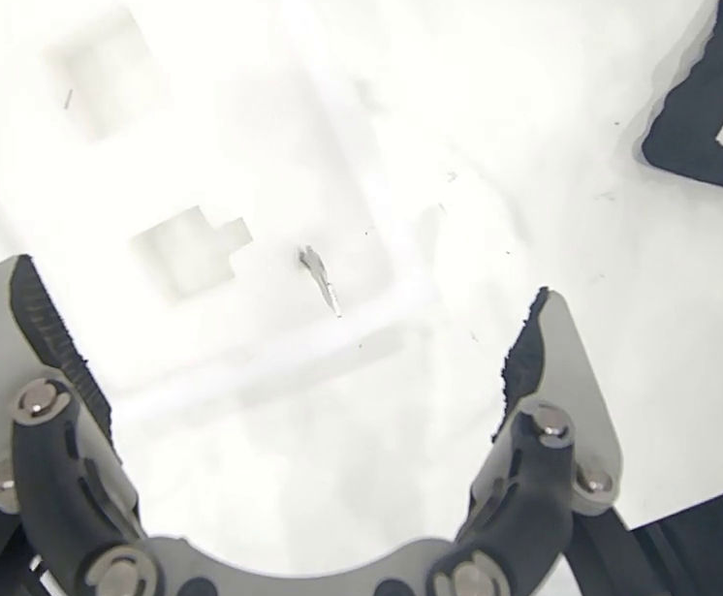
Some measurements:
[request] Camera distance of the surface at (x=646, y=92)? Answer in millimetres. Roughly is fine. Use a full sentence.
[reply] The surface at (x=646, y=92) lies at roughly 229 millimetres from the camera.
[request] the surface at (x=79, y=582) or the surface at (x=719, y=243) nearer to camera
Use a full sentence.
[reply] Depth-wise, of the surface at (x=79, y=582) and the surface at (x=719, y=243), the nearer is the surface at (x=79, y=582).
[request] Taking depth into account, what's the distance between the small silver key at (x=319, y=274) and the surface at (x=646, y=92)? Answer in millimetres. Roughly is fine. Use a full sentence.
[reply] distance from the small silver key at (x=319, y=274) to the surface at (x=646, y=92) is roughly 180 millimetres
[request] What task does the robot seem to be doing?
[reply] Reaching to pick up a small metallic object
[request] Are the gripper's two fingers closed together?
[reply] No, the two fingers are spread wide apart.
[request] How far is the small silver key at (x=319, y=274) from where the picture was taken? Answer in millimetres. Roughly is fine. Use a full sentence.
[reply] The depth of the small silver key at (x=319, y=274) is 215 millimetres.
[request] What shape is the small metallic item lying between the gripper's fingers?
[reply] Thin and elongated
